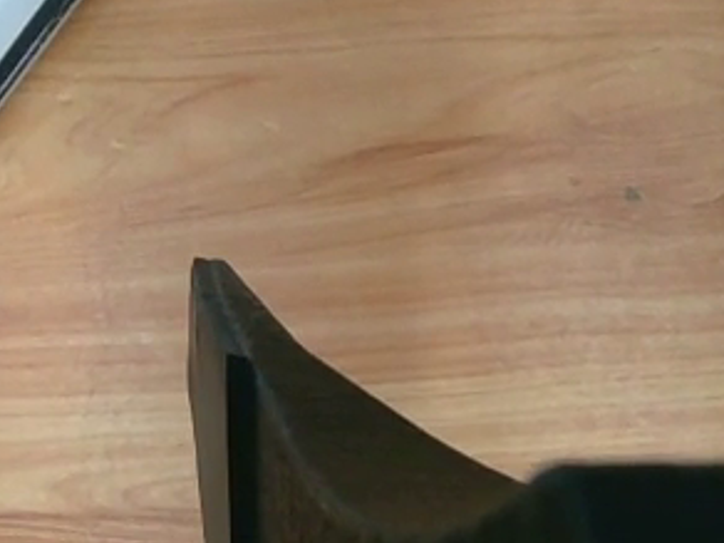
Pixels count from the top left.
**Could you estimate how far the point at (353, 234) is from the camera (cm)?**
28.4 cm.

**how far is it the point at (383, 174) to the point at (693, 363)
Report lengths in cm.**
8.5 cm.

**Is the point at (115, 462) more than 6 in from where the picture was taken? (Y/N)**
Y.

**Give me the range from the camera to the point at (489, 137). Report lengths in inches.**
10.9 in.

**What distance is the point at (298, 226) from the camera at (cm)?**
28.5 cm.

